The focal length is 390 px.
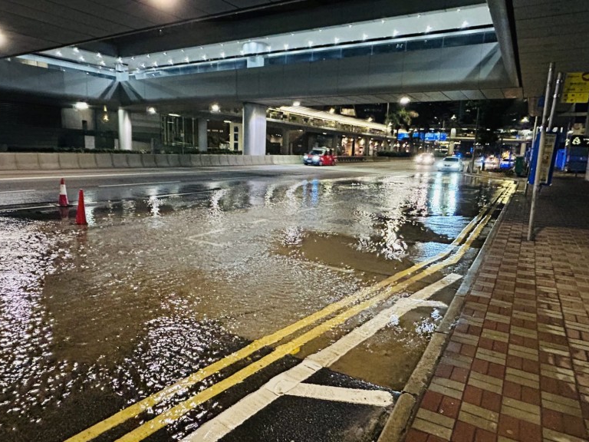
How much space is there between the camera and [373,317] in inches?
169

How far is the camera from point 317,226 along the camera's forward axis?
897 cm

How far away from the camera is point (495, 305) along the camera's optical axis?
448 cm

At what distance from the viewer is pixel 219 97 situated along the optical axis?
102ft

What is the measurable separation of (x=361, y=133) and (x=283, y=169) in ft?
152

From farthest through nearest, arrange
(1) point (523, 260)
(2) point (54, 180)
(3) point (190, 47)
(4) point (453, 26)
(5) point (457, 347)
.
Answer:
(3) point (190, 47) → (4) point (453, 26) → (2) point (54, 180) → (1) point (523, 260) → (5) point (457, 347)

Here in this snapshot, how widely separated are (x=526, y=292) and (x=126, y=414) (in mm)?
4636

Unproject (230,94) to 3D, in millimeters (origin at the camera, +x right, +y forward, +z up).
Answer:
(-4960, 30254, 9778)

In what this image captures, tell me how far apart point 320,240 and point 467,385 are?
4.88m

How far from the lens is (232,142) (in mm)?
56038

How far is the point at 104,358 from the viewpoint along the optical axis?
10.6 feet

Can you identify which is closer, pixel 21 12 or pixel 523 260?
pixel 523 260

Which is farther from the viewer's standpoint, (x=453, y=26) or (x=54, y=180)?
(x=453, y=26)

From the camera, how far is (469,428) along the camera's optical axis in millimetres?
2499

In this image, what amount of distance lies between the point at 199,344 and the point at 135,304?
123 cm

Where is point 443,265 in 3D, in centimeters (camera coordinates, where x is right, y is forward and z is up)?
(239, 641, -72)

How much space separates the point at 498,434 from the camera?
2455mm

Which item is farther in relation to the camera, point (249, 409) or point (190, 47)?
point (190, 47)

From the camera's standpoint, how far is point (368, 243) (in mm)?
7628

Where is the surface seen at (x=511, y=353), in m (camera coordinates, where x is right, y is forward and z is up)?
(1.85, 3.44, -1.13)

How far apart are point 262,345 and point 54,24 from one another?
16720mm

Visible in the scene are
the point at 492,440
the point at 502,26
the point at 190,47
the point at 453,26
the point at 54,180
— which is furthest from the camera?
the point at 190,47

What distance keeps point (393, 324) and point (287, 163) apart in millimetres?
37398
